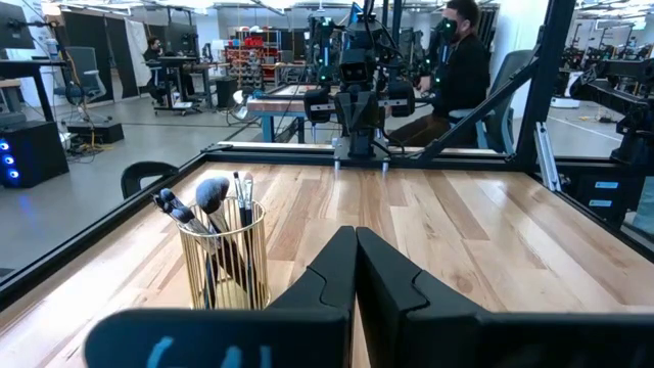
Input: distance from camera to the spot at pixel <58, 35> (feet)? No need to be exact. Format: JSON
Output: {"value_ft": 11}
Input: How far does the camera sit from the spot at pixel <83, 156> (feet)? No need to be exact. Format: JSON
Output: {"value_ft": 11}
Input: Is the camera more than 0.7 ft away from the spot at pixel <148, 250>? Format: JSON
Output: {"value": true}
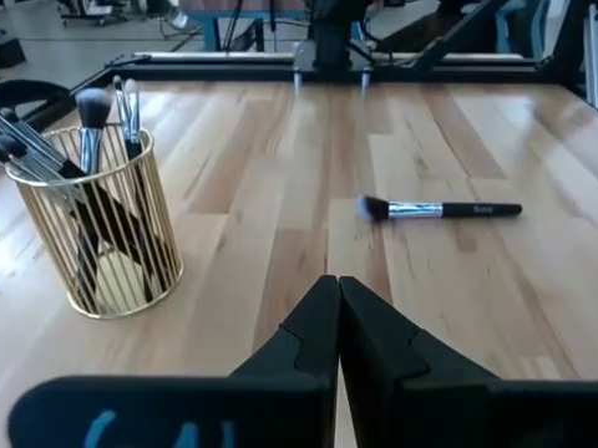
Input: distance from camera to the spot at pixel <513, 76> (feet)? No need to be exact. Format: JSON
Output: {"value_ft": 2}
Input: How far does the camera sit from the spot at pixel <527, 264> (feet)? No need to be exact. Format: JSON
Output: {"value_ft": 1}
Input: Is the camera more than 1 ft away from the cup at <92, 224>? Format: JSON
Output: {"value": false}
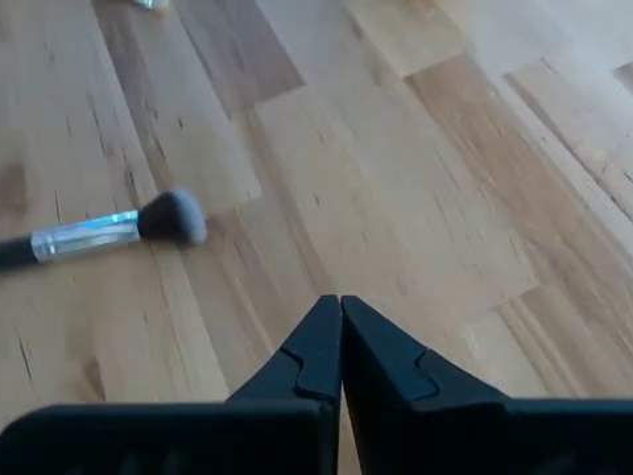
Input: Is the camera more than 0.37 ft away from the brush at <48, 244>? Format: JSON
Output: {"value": true}
